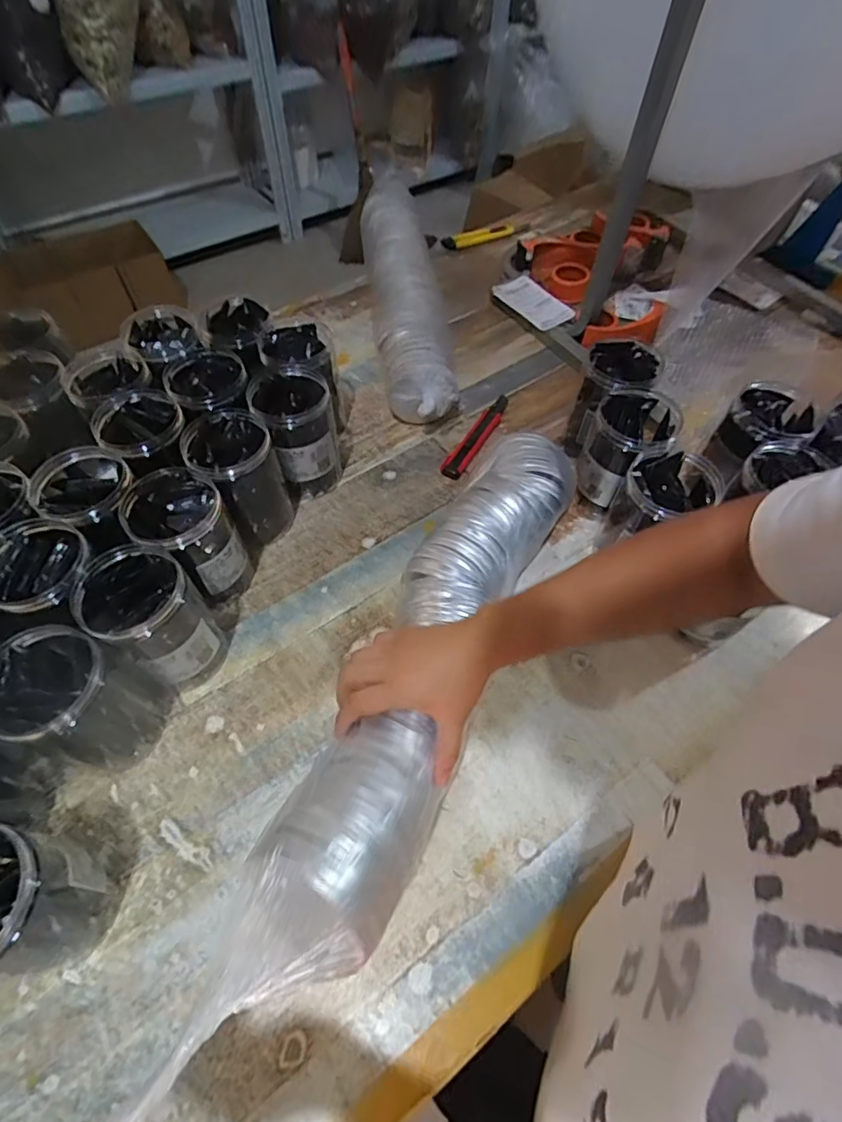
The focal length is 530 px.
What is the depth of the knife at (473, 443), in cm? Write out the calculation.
Edge pixels: (508, 399), (445, 477)
Actual size across the view ≈ 14.9 cm
Size in the image = √((508 − 445)² + (477 − 399)²) = 100 px
Distance = focal length × actual size ÷ size in the image = 530 × 14.9 ÷ 100 = 79.0 cm
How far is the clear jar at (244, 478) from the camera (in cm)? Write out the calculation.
Edge pixels: (195, 417), (289, 528)
Actual size across the view ≈ 17.7 cm
Size in the image = √((289 − 195)² + (528 − 417)²) = 145 px
Distance = focal length × actual size ÷ size in the image = 530 × 17.7 ÷ 145 = 64.7 cm
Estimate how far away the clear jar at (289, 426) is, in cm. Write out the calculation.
Edge pixels: (266, 369), (327, 492)
Actual size across the view ≈ 17.9 cm
Size in the image = √((327 − 266)² + (492 − 369)²) = 137 px
Distance = focal length × actual size ÷ size in the image = 530 × 17.9 ÷ 137 = 69.2 cm
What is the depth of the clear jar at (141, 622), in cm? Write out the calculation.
Edge pixels: (87, 570), (226, 655)
Actual size across the view ≈ 16.7 cm
Size in the image = √((226 − 87)² + (655 − 570)²) = 163 px
Distance = focal length × actual size ÷ size in the image = 530 × 16.7 ÷ 163 = 54.3 cm
